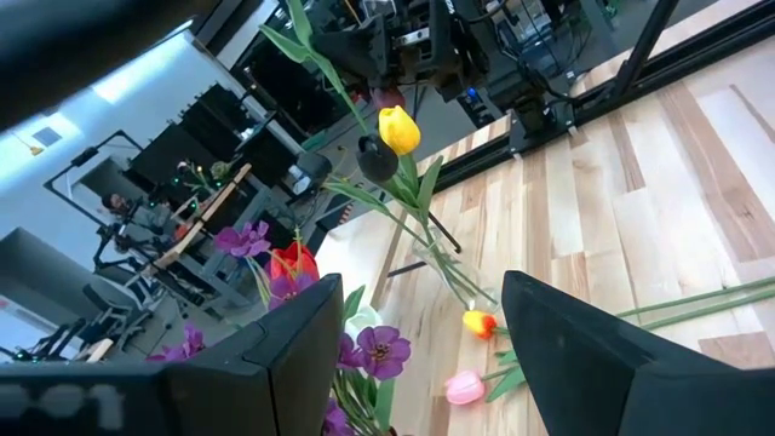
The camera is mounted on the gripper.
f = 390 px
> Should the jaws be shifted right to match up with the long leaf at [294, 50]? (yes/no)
No.
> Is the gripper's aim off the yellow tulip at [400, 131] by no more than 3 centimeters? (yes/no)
Yes.
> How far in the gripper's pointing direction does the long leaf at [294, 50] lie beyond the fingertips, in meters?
About 0.302 meters along the axis.
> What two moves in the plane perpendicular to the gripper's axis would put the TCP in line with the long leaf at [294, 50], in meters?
Go 0.101 meters left and 0.082 meters up.
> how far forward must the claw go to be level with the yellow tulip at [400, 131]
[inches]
About 10.3 inches, forward only.
